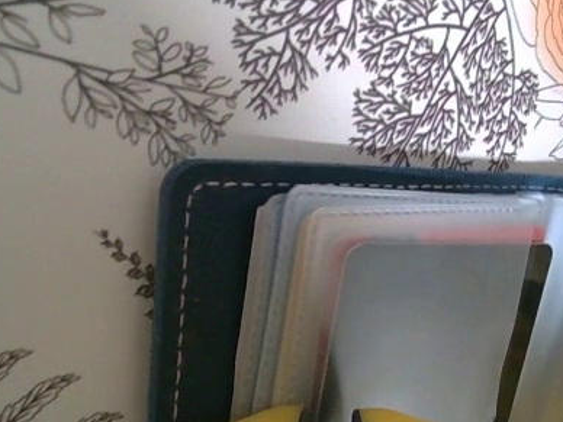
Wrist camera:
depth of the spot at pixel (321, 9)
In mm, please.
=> 88 mm
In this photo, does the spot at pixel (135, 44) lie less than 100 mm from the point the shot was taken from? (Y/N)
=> Y
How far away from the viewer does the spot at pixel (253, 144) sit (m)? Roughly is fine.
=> 0.09 m
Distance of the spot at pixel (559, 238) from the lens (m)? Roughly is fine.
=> 0.12 m
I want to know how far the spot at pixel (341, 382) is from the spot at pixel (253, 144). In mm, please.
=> 44 mm
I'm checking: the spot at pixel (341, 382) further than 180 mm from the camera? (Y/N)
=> N
